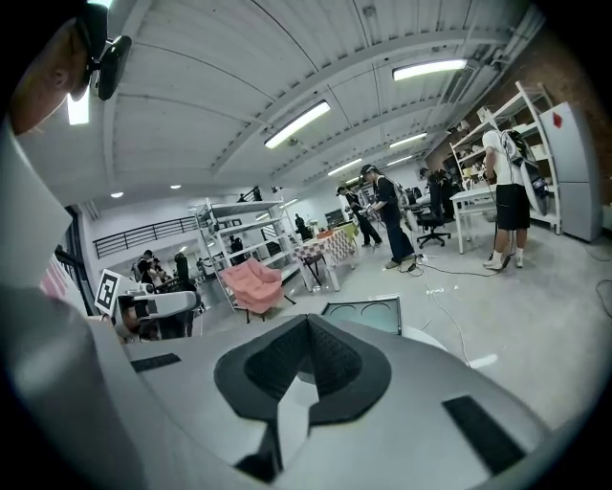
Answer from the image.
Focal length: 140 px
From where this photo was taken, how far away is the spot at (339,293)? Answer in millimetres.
approximately 1966 mm

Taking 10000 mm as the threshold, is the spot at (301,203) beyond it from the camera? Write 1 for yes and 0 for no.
0

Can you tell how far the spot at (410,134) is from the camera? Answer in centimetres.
approximately 360 cm

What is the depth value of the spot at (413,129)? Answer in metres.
approximately 3.30 m

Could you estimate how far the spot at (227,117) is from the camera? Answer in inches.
approximately 62 in

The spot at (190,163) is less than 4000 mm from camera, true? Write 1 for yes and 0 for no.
1

